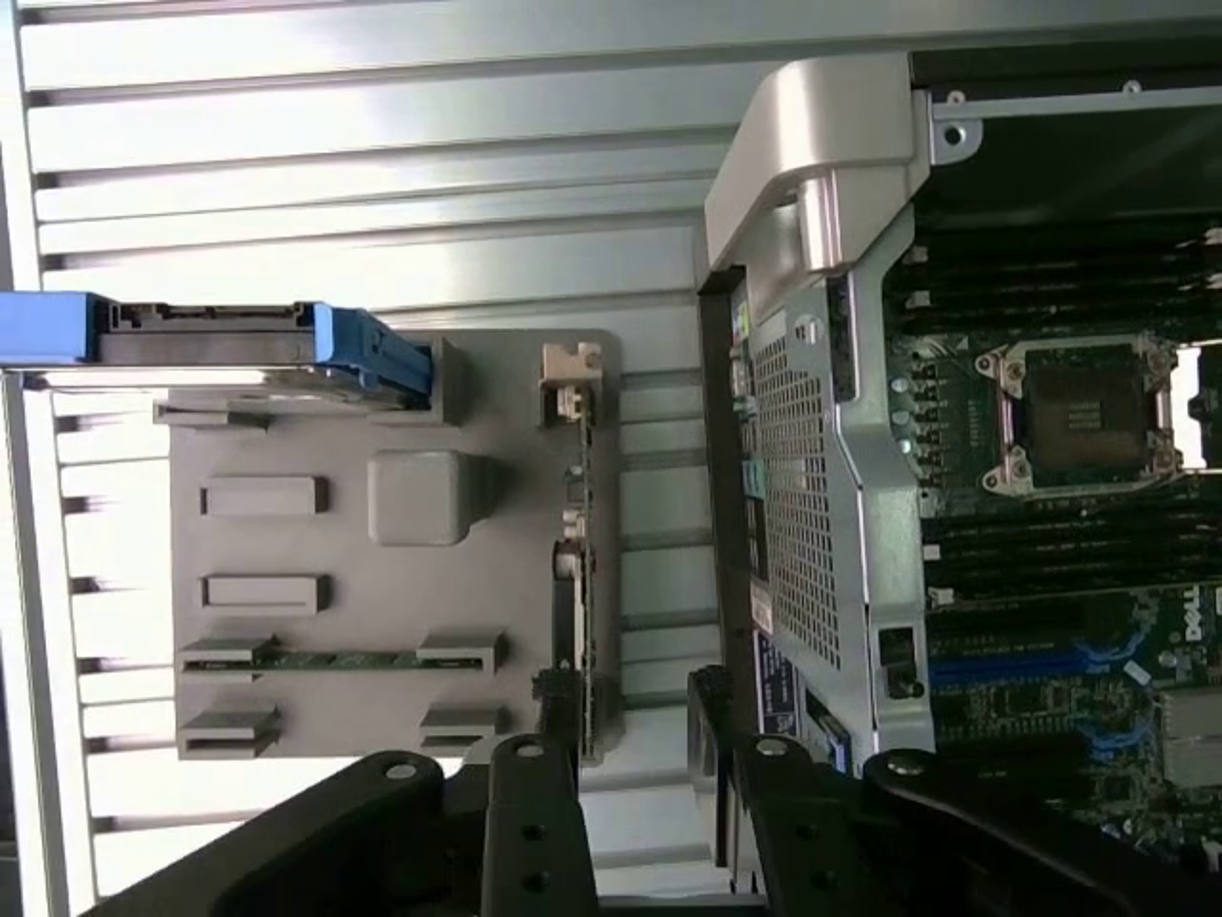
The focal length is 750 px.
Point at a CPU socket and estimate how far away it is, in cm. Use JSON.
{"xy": [1083, 402], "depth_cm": 35.5}
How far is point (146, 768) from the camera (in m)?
0.373
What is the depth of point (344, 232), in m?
0.372
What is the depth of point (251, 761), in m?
0.372
